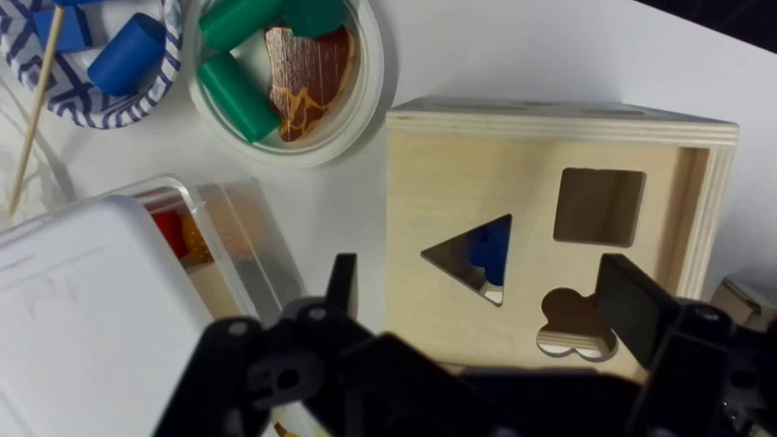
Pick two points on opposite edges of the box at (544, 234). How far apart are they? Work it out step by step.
Actual size ≈ 14.2 cm
Endpoints: (387, 222), (710, 248)
Apparent size = √((710 − 387)² + (248 − 222)²) = 324 px
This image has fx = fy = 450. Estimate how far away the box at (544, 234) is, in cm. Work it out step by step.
Distance = focal length × actual size / apparent size = 450 × 14.2 / 324 = 19.7 cm
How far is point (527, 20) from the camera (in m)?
0.301
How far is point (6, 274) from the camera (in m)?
0.274
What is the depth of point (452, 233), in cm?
21.5
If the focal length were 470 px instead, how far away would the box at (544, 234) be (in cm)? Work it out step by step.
Distance = focal length × actual size / apparent size = 470 × 14.2 / 324 = 20.6 cm
